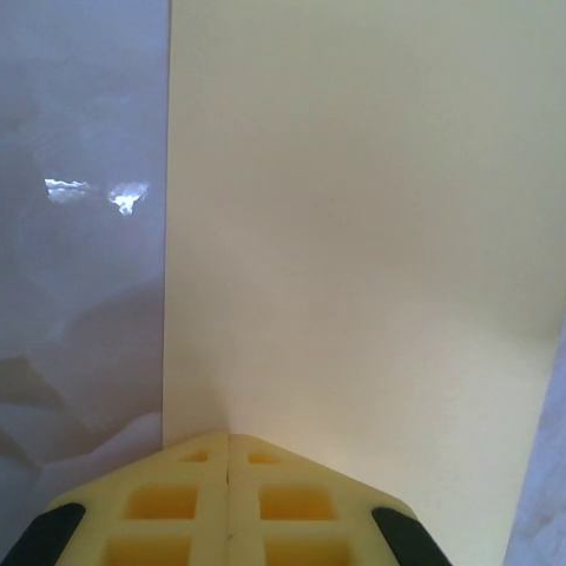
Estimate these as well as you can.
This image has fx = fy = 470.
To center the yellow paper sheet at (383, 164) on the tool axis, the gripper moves 33 millimetres right and 52 millimetres up.
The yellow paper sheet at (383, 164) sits 99 millimetres from the camera.
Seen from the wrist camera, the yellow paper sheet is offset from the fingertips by 33 millimetres right.
